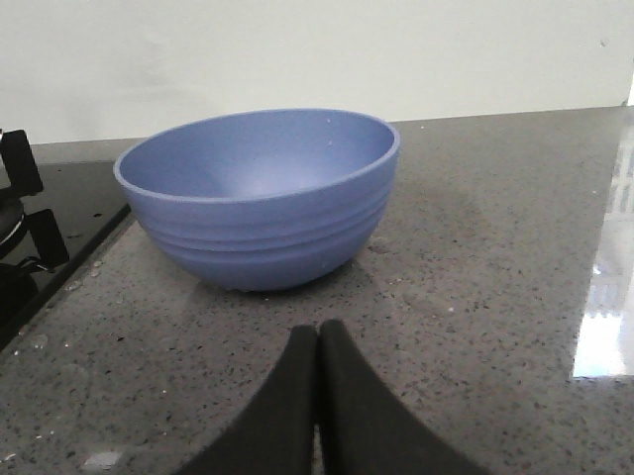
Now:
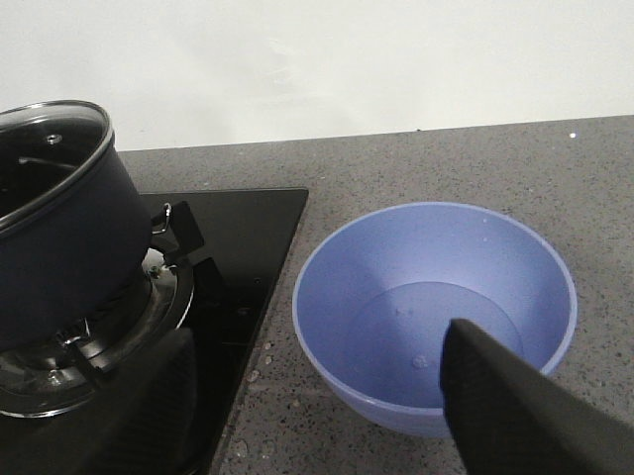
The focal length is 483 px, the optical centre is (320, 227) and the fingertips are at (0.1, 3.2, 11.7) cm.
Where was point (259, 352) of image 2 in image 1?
[85, 269]
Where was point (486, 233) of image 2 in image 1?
[331, 135]
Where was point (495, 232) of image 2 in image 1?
[340, 132]
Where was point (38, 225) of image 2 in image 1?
out of view
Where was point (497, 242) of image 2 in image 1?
[343, 144]
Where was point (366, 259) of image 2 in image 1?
[208, 164]
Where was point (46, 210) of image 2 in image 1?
out of view
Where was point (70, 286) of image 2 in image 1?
out of view
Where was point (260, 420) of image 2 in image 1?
[71, 316]
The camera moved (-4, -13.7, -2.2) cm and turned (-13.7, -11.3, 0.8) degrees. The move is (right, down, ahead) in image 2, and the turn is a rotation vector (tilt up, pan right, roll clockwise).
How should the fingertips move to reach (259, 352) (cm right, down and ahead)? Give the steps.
Same point in image 1: (85, 269)
Lens distortion: small
Corrected for the turn = (85, 269) rotated by (13.7, 11.3, -0.8) degrees = (193, 156)
Shift in y = 156 - 352 = -196 px
Pixels from centre = 156 - 227 = -71 px
Depth = (focal length * move down - pixels from centre * move ahead) / shift = (483 * (-13.7) - (-71) * (-2.2)) / (-196) = (-6617.1 - 156.2) / (-196) = -6773.3 / (-196) = 34.6 cm
Right of the camera = (x - centre x) * depth / focal length = (259 - 320) * 34.6 / 483 = -4.4 cm
Down from the camera = (y - centre y) * depth / focal length = (352 - 227) * 34.6 / 483 = 9.0 cm
From the fingertips = (right, down, depth) - fingertips = (-4.4, 9.0, 34.6) - (0.1, 3.2, 11.7) = (-4.5, 5.8, 22.9) cm
Would closing now pinch that exact spot? no
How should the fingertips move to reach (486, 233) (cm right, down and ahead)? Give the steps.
Same point in image 1: (331, 135)
Lens distortion: small
Corrected for the turn = (331, 135) rotated by (13.7, 11.3, -0.8) degrees = (431, 2)
Shift in y = 2 - 233 = -231 px
Pixels from centre = 2 - 227 = -225 px
Depth = (focal length * move down - pixels from centre * move ahead) / shift = (483 * (-13.7) - (-225) * (-2.2)) / (-231) = (-6617.1 - 495) / (-231) = -7112.1 / (-231) = 30.8 cm
Right of the camera = (x - centre x) * depth / focal length = (486 - 320) * 30.8 / 483 = 10.6 cm
Down from the camera = (y - centre y) * depth / focal length = (233 - 227) * 30.8 / 483 = 0.4 cm
From the fingertips = (right, down, depth) - fingertips = (10.6, 0.4, 30.8) - (0.1, 3.2, 11.7) = (10.5, -2.8, 19.1) cm
Would closing now pinch that exact spot? no
